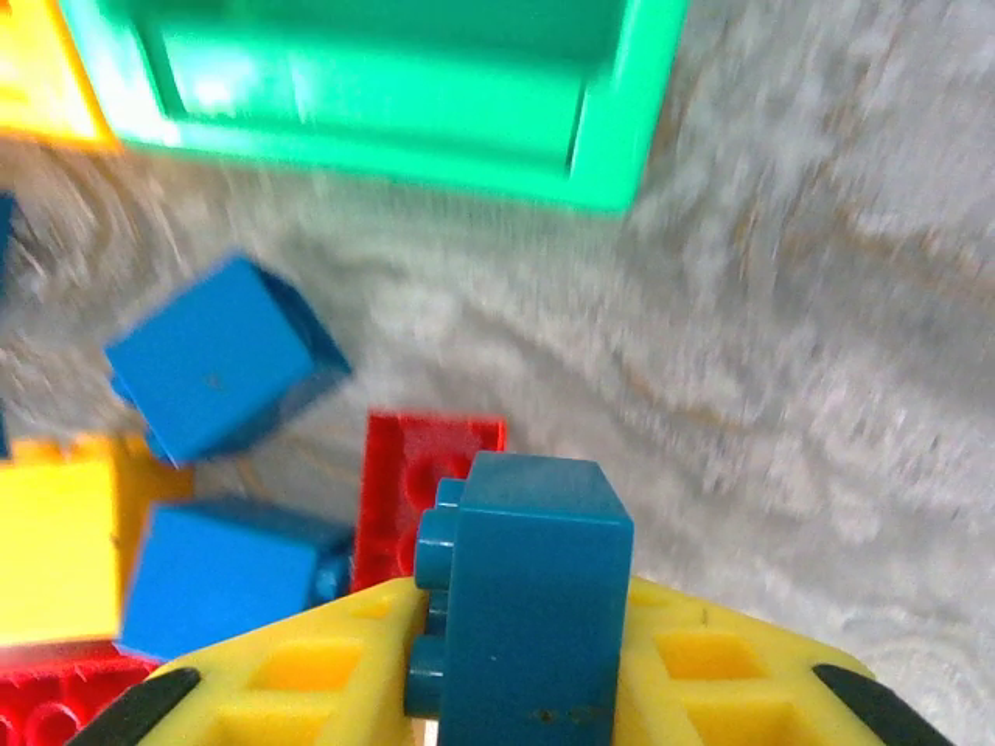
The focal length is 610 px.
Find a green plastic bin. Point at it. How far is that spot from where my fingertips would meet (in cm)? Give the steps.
Where the fingertips would meet: at (506, 603), depth ~ 9.3 cm
Green plastic bin: at (506, 97), depth ~ 12.5 cm
Forward = object depth - fingertip depth = 12.5 - 9.3 = 3.2 cm
Right of the fingertips ~ 0.0 cm
Down from the fingertips ~ -9.3 cm
Straight-line distance = sqrt(forward**2 + right**2 + down**2) = sqrt(3.2**2 + 0.0**2 + (-9.3)**2) = 9.8 cm
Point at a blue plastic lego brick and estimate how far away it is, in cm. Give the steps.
Location: (237, 353)
Opposite edges: (174, 299), (268, 431)
Span in the image = sqrt((268 - 174)**2 + (431 - 299)**2) = 162 px
True span ~ 3.7 cm
Distance = focal length * true span / span in the image = 610 * 3.7 / 162 = 13.9 cm
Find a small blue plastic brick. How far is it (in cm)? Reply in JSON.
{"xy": [229, 566], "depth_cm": 13.0}
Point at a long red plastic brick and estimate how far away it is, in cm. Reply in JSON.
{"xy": [415, 449], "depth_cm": 14.4}
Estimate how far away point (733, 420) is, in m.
0.156
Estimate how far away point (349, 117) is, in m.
0.130
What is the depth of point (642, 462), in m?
0.157
